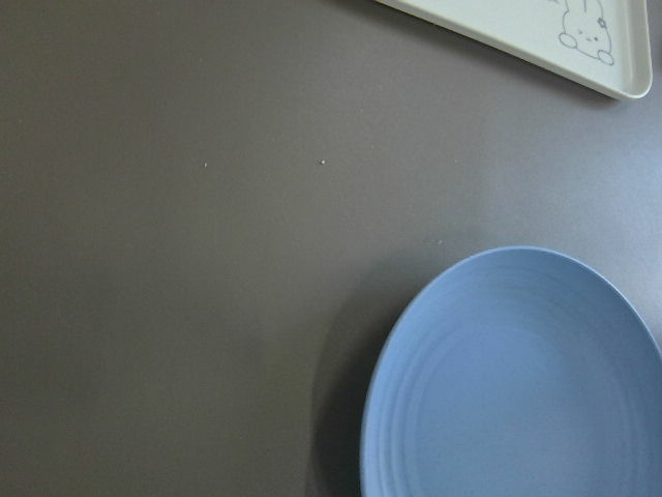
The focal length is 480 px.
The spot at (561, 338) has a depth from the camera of 0.310 m.
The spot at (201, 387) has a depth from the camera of 0.227 m.
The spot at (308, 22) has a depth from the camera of 0.294 m.
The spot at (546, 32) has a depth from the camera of 0.374 m.
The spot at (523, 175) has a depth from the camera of 0.335 m.
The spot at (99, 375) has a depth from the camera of 0.213 m.
